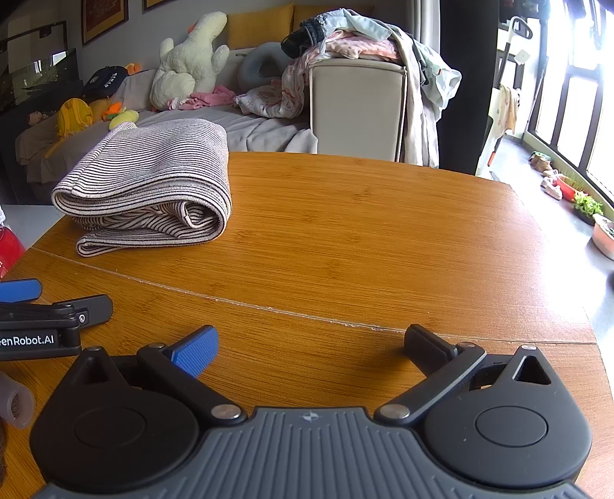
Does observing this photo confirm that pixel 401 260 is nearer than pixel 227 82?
Yes

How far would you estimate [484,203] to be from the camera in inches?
11.00

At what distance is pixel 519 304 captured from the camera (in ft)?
0.55

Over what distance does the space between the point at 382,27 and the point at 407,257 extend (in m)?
0.67

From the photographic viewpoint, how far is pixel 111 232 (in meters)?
0.21

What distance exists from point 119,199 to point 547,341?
341 mm

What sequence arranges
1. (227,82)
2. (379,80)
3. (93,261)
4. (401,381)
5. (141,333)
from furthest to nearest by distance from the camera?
(227,82)
(379,80)
(93,261)
(141,333)
(401,381)

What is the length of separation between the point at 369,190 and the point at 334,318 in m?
0.17

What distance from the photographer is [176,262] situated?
0.21 meters

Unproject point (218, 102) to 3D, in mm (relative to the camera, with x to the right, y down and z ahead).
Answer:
(-411, -707, 1088)

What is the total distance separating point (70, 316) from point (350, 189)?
27.1cm

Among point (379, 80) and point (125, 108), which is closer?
point (379, 80)

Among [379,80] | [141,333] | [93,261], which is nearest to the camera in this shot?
[141,333]

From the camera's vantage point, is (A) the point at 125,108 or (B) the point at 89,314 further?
(A) the point at 125,108

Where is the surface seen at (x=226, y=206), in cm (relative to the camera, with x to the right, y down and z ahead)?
(-6.6, -4.3, 21.8)

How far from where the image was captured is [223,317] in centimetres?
16.8

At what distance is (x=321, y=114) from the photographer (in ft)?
2.21

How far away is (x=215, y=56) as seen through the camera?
1.05 meters

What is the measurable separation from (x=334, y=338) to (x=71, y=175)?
252 millimetres

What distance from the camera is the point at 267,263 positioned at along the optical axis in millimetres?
206

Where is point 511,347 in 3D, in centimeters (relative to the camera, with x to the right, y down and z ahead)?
(12.8, 5.5, 14.3)

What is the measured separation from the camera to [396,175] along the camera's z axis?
0.32 meters

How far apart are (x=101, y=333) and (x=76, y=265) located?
10.5 centimetres
